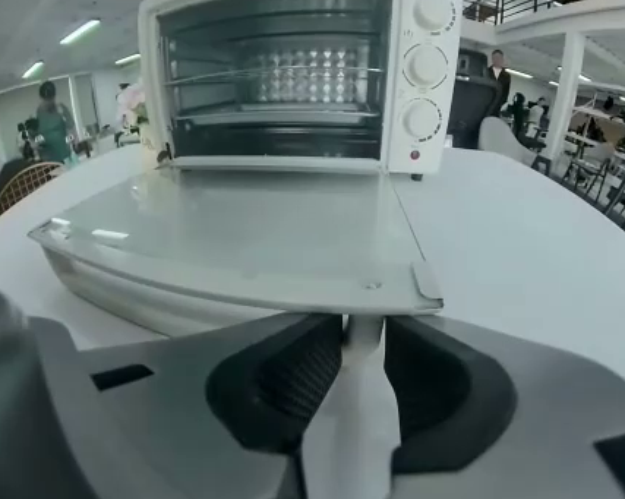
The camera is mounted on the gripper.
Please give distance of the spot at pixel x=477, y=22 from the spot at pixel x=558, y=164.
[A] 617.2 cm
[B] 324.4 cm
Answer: B
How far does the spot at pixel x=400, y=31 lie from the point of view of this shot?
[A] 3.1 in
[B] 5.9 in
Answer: B
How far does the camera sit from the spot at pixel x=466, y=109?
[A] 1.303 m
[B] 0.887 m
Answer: B
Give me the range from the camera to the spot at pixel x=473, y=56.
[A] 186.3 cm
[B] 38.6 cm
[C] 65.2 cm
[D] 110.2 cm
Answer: C
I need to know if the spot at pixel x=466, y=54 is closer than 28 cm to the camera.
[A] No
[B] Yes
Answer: A
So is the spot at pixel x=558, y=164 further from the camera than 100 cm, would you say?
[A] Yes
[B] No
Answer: A
